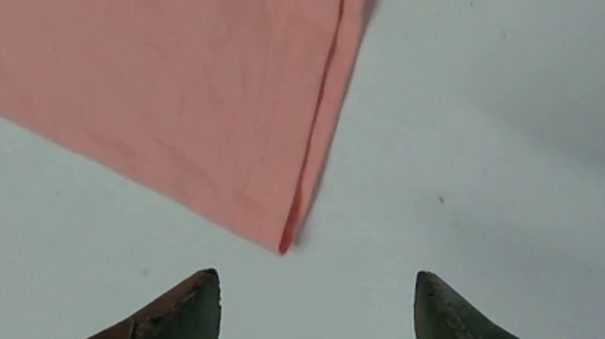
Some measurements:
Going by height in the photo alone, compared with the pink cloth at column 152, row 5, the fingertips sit lower.
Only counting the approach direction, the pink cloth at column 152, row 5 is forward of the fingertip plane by 0.15 m.
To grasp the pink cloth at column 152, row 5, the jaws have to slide left.
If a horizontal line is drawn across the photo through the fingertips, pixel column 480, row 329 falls below it.
